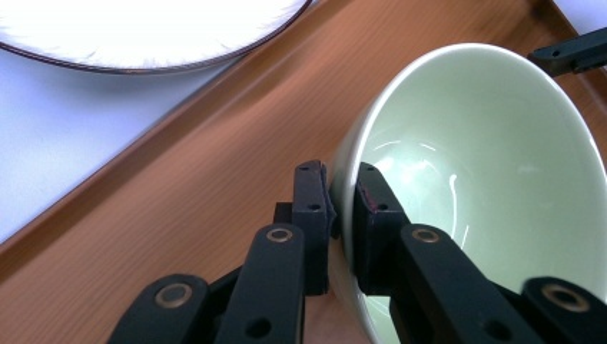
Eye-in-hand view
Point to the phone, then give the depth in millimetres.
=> can't see any phone
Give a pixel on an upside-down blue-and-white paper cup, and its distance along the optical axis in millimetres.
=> no upside-down blue-and-white paper cup visible
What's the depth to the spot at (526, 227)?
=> approx. 183 millimeters
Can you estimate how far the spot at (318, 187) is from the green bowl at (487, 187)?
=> approx. 146 millimeters
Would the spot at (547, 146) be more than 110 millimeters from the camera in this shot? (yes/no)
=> yes
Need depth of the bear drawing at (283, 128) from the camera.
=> bear drawing not visible
